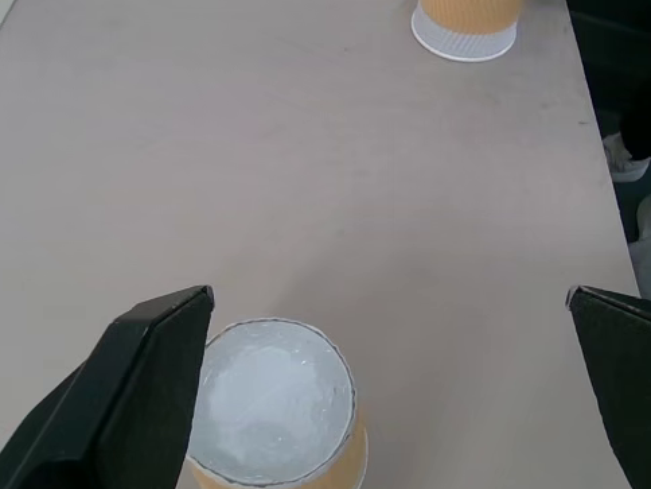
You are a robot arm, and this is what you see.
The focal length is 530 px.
Query: Estimate depth: point <362, 18>. Use m. A rough figure will do.
Result: It's roughly 0.38m from the lens.
Query: camera to point <139, 345> distance pls
Use m. A rough figure will do.
Result: Its depth is about 0.07m.
Query: Which is closer to where the photo was taken from, point <230, 42> or point <311, 396>?
Result: Should be point <311, 396>.
Query: Estimate how far from the lens point <482, 18> is. Use m. A rough figure will do.
Result: Maybe 0.35m.
Query: Find the depth of point <389, 270>. Use m. A rough figure will do.
Result: Point <389, 270> sits about 0.27m away.
Query: what is distance of point <186, 125> to the camera
Use m. A rough figure will do.
Result: It's about 0.32m away.
Query: If you stretched a string from point <311, 396> straight to point <230, 42>, how long would it be (m)? A rough figure will do.
Result: About 0.28m, straight-line.
